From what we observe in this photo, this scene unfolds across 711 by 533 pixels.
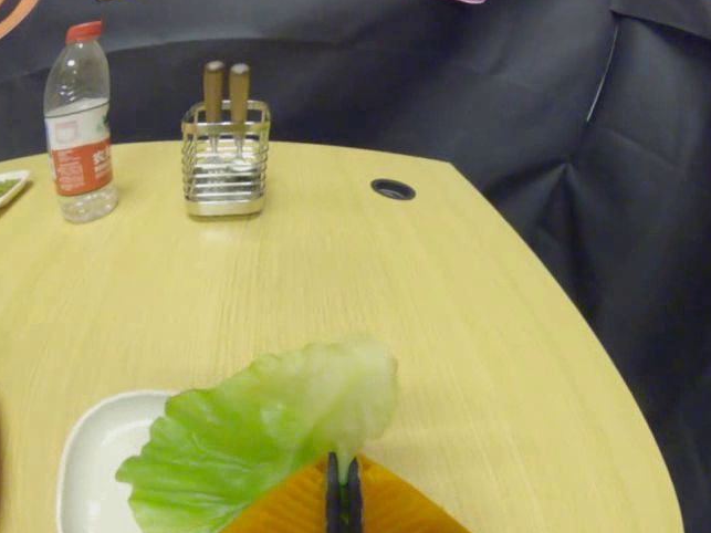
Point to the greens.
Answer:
[259,430]

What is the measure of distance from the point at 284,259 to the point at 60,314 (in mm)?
196

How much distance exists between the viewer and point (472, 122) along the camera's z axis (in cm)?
69.7

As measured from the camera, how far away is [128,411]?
15.2 centimetres

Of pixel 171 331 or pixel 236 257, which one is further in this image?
pixel 236 257

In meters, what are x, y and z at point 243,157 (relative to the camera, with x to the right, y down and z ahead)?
(-0.105, -0.121, 0.314)

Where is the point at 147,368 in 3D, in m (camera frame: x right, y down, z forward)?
(-0.129, 0.069, 0.184)

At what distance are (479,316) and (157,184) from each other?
1.266 feet

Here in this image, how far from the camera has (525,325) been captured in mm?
297

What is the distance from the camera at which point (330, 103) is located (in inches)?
24.86

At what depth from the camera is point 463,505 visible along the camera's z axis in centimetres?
15.1

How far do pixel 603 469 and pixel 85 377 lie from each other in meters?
0.38

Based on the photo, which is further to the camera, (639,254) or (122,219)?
(639,254)

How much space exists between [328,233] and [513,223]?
67.3cm

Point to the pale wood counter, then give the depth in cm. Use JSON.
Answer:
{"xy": [304, 274], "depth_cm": 28.8}

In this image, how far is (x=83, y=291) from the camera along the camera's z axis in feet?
0.71

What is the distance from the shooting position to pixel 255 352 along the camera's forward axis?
0.707 ft

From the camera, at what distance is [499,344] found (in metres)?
0.27

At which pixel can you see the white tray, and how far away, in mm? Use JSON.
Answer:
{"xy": [94, 486], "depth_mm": 107}

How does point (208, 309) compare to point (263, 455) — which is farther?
point (208, 309)
